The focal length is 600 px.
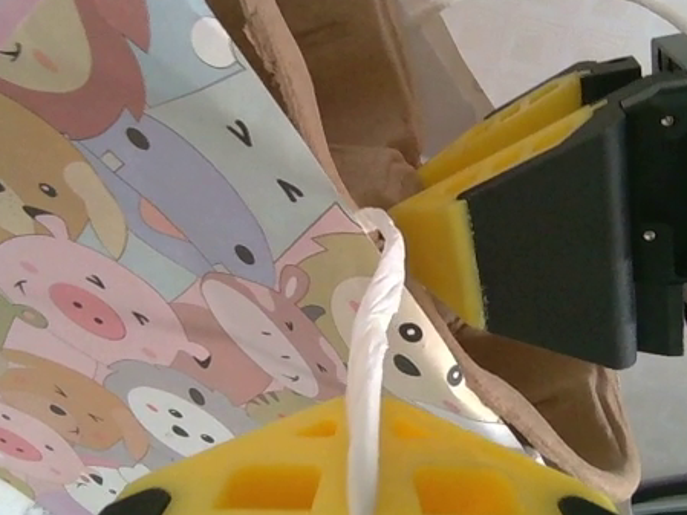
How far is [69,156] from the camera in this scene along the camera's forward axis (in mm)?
140

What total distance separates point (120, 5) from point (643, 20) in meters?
0.478

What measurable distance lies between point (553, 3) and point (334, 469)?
508mm

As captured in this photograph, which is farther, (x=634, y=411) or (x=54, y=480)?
(x=634, y=411)

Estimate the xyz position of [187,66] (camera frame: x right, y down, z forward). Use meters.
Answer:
(-0.029, -0.036, 0.112)

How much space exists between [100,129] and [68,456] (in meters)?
0.180

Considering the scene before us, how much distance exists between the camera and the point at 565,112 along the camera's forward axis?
0.172m

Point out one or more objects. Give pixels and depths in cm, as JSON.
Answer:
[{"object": "animal paper bag", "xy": [101, 307], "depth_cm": 17.7}]

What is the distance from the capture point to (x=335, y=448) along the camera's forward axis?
0.244 feet

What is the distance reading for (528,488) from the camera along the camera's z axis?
65 millimetres

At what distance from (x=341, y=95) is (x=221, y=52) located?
9.9 centimetres

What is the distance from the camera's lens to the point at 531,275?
13.7cm

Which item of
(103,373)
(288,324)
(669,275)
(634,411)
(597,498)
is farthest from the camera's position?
(634,411)

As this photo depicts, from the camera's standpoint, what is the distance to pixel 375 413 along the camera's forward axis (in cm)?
7.5

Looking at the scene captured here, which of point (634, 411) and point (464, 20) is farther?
point (634, 411)

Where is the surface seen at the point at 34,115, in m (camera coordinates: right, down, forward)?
(-0.070, -0.032, 0.135)

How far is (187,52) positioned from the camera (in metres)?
0.110

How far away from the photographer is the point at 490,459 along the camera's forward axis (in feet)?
0.233
